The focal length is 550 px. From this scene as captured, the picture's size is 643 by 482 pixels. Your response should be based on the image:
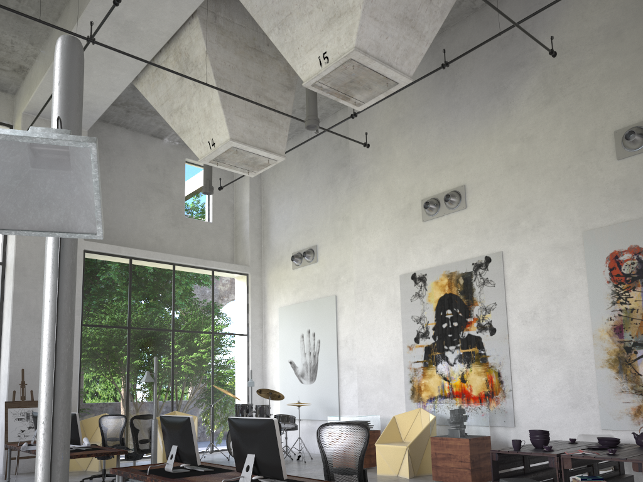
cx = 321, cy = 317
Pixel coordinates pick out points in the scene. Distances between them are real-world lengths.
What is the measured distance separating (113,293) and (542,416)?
27.9m

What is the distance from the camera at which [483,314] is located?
9814 mm

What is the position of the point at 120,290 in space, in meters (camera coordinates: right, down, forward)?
(-11.17, -1.53, 30.71)

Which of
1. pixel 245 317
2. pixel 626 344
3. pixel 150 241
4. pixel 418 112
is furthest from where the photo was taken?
pixel 245 317

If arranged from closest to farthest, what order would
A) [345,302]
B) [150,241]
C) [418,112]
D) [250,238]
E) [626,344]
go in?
[626,344] → [418,112] → [345,302] → [150,241] → [250,238]

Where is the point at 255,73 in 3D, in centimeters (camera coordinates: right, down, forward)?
(-120, -442, 998)

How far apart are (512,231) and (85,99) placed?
9.19 meters

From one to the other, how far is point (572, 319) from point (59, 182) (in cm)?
1177

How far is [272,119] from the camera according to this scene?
10117mm

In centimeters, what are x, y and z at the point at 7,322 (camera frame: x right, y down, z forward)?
(-673, 10, 1182)

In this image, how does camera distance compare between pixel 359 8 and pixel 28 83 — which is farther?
pixel 28 83

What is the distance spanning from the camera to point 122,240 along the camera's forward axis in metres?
14.2

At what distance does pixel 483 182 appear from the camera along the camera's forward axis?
10.0 metres

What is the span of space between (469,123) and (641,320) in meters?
4.80

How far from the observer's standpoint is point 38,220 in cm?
1317

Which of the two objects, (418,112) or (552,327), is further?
(418,112)

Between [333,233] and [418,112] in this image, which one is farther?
[333,233]

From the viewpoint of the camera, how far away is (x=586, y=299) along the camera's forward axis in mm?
8476

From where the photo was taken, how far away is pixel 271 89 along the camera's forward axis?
10192 millimetres

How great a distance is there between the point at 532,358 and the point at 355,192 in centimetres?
568

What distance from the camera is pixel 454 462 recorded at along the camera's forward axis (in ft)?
28.3

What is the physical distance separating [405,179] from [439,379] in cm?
420

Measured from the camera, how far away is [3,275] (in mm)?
12283
